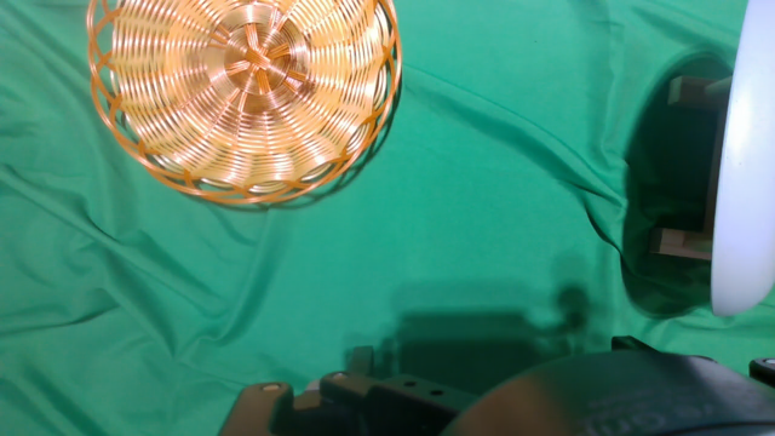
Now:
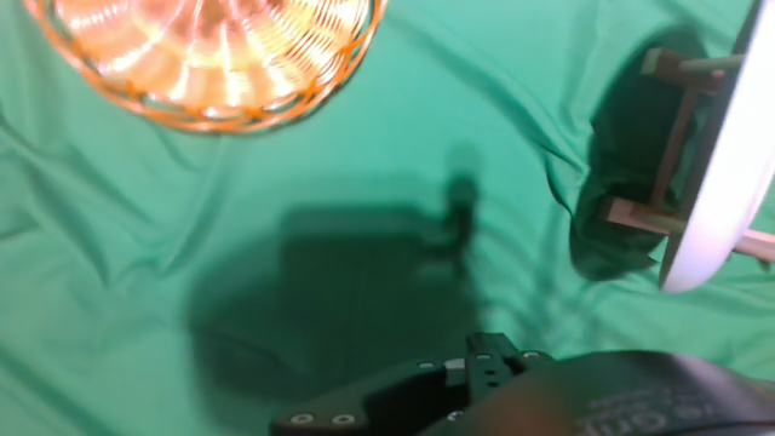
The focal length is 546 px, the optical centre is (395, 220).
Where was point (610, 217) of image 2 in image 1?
[662, 249]
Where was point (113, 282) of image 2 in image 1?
[181, 355]
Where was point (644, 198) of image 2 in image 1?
[698, 226]
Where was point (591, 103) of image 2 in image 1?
[622, 139]
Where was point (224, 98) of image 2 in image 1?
[268, 176]
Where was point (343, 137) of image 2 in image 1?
[378, 199]
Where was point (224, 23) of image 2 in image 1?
[265, 114]
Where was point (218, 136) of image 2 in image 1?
[266, 210]
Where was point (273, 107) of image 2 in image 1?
[310, 177]
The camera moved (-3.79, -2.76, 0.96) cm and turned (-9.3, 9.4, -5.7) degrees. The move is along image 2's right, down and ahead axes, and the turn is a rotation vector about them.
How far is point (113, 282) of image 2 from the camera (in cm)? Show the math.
Same point in image 1: (181, 355)
Lens distortion: small
With the camera's turn undone = (181, 355) rotated by (9.3, -9.4, 5.7) degrees = (67, 244)
Shift in x = 67 - 113 = -46 px
Pixels from centre = 67 - 395 = -328 px
Depth = (focal length · move right - pixels from centre · move ahead) / shift = (546 · (-3.79) - (-328) · 0.96) / (-46) = (-2069.34 - (-314.88)) / (-46) = -1754.46 / (-46) = 38.1 cm
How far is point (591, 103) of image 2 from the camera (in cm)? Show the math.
Same point in image 1: (622, 139)
Lens distortion: small
With the camera's turn undone = (622, 139) rotated by (9.3, -9.4, 5.7) degrees = (539, 71)
Shift in x = 539 - 591 = -52 px
Pixels from centre = 539 - 395 = 144 px
Depth = (focal length · move right - pixels from centre · move ahead) / shift = (546 · (-3.79) - 144 · 0.96) / (-52) = (-2069.34 - 138.24) / (-52) = -2207.58 / (-52) = 42.5 cm
